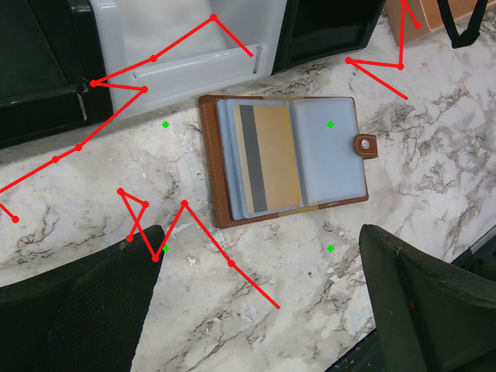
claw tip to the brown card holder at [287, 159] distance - 14.6 centimeters
